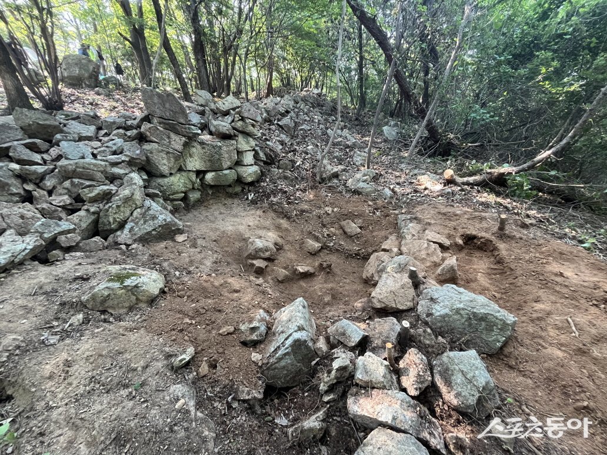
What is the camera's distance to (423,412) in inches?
67.7

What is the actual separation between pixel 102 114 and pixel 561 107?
1026 cm

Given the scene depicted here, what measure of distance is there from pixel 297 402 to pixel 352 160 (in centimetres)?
640

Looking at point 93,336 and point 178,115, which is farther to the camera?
point 178,115

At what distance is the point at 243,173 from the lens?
561 cm

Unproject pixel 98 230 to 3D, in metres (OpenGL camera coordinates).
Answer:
(-2.86, -0.05, -3.57)

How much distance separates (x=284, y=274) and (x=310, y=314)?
1079 mm

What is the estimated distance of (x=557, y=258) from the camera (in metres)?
3.14

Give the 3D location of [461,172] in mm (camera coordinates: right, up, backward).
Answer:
(3739, 1302, -6055)

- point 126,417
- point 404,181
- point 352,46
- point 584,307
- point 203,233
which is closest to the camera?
point 126,417

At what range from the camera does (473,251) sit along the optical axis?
3639 millimetres

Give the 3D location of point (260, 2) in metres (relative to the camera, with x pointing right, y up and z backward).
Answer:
(-1.36, 7.18, -8.16)

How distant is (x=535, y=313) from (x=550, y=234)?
6.44ft

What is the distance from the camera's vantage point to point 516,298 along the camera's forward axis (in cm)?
274

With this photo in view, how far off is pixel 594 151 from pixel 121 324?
8.72m

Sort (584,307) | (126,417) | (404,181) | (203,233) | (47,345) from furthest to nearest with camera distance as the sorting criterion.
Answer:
(404,181)
(203,233)
(584,307)
(47,345)
(126,417)

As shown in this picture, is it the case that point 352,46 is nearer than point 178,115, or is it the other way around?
point 178,115

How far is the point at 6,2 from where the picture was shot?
14.4ft

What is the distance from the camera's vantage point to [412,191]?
5.49 meters

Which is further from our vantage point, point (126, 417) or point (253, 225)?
point (253, 225)

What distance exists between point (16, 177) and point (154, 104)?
2.30 meters

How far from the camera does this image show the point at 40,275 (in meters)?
2.59

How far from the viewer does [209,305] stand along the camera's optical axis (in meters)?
2.67
